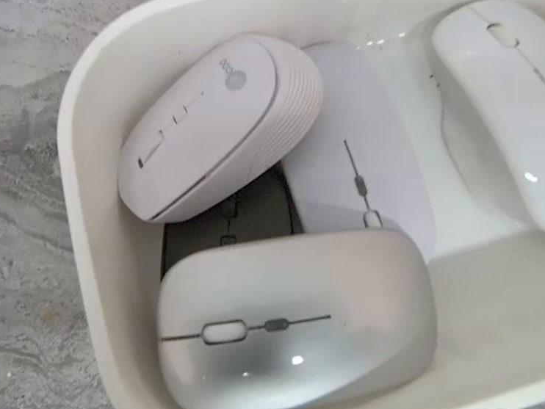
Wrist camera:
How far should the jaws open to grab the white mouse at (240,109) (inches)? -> Looks like 2.1 inches.
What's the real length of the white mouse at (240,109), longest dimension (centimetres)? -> Looks like 9.3 centimetres.
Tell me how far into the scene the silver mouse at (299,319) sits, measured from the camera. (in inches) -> Approximately 6.7 inches.
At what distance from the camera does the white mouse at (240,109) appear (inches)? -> Around 7.6 inches.
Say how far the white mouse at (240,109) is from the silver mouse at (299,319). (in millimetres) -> Close to 76 millimetres.
